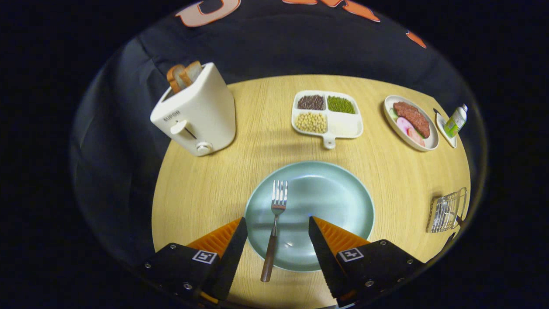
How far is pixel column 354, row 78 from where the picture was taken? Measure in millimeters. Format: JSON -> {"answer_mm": 405}
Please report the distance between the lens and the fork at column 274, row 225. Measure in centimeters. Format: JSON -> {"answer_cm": 19.6}
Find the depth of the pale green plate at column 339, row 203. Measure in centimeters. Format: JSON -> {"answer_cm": 21.1}
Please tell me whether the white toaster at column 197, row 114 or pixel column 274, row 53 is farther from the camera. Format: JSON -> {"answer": "pixel column 274, row 53"}
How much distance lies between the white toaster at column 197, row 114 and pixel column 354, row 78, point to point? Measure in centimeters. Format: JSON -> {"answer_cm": 53.7}
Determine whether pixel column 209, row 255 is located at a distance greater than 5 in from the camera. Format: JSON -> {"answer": false}
